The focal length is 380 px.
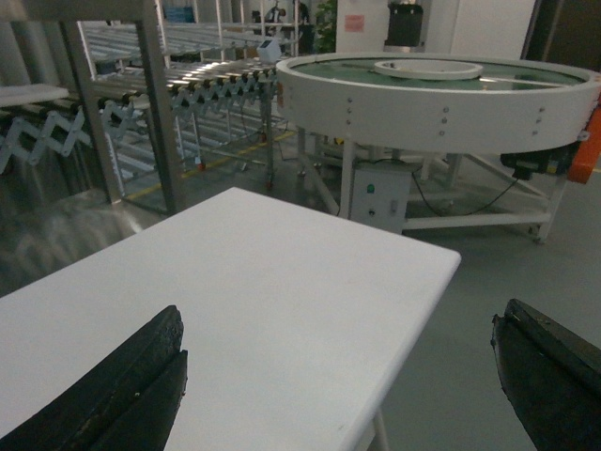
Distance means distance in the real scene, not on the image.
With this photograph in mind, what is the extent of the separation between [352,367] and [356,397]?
3.9cm

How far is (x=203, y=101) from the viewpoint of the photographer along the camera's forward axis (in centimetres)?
201.6

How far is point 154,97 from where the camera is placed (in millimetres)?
990

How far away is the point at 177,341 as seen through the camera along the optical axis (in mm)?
97

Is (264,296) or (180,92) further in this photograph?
(180,92)

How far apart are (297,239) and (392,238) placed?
167mm

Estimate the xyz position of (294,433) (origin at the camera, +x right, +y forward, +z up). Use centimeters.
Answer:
(-1.4, 35.6, -18.6)

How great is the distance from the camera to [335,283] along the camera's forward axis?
0.557 m

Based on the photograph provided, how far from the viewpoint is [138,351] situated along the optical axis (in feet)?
0.264

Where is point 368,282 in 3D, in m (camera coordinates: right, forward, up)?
(0.087, 0.558, -0.069)

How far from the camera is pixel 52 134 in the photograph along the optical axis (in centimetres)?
139.5

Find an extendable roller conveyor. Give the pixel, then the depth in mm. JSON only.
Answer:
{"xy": [188, 94], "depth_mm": 1898}

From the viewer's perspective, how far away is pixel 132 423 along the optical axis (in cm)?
7.9

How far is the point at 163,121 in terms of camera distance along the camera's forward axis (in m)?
1.030

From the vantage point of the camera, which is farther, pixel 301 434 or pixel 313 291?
pixel 313 291

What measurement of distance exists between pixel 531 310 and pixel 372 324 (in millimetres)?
399

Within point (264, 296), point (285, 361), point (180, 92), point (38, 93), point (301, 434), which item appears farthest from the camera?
point (180, 92)

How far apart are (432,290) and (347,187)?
51.11 inches
